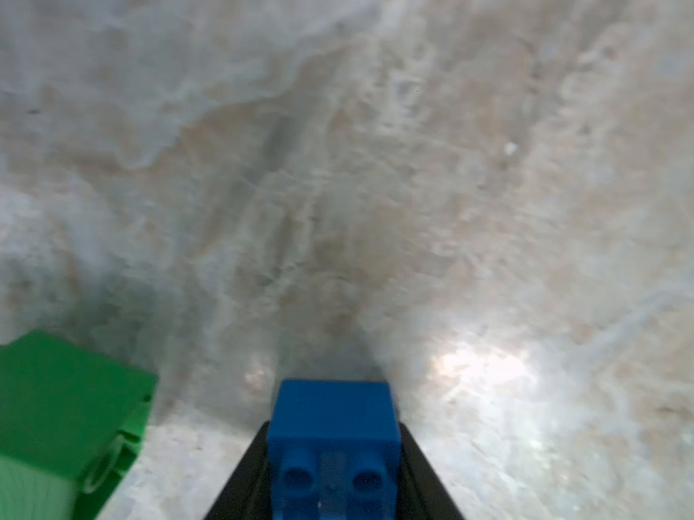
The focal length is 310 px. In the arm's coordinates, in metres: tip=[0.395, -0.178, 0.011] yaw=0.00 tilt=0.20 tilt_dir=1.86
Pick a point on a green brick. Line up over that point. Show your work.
Green brick: at (19, 428)
Where the gripper would land: (331, 431)
Error right in the image ~ -0.070 m
Error up in the image ~ 0.020 m
Image right, in the arm's axes = (cos(yaw), sin(yaw)) = (cos(0.00), sin(0.00)) = (1.000, 0.000)
Image up, in the arm's axes = (-sin(yaw), cos(yaw)) = (0.000, 1.000)
Move = error right * image right + error up * image up = -0.070 * (1.000, 0.000) + 0.020 * (0.000, 1.000) = (-0.070, 0.020) m
Goal = tip + move = (0.395, -0.178) + (-0.070, 0.020) = (0.325, -0.158) m
Distance to move = sqrt((-0.070)**2 + 0.020**2) = 0.073 m
Lined up already (within 0.02 m)? 0.073 >= 0.02, so no
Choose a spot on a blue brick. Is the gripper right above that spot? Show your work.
Blue brick: at (333, 434)
Where the gripper would land: (331, 431)
Error right in the image ~ 0.001 m
Error up in the image ~ 0.016 m
Image right, in the arm's axes = (cos(yaw), sin(yaw)) = (cos(0.00), sin(0.00)) = (1.000, 0.000)
Image up, in the arm's axes = (-sin(yaw), cos(yaw)) = (0.000, 1.000)
Move = error right * image right + error up * image up = 0.001 * (1.000, 0.000) + 0.016 * (0.000, 1.000) = (0.001, 0.016) m
Goal = tip + move = (0.395, -0.178) + (0.001, 0.016) = (0.396, -0.162) m
Distance to move = sqrt(0.001**2 + 0.016**2) = 0.016 m
Lined up (within 0.02 m)? 0.016 < 0.02, so yes
